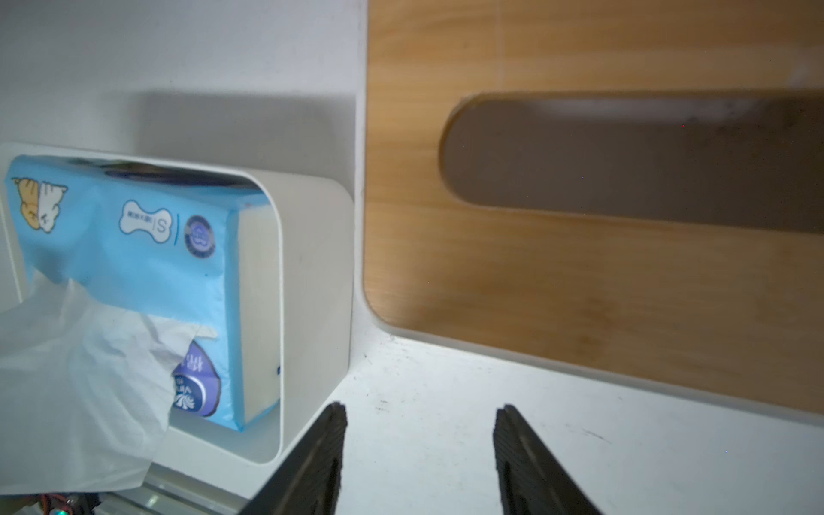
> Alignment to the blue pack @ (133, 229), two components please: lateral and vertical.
4.4 inches left; 1.8 inches up
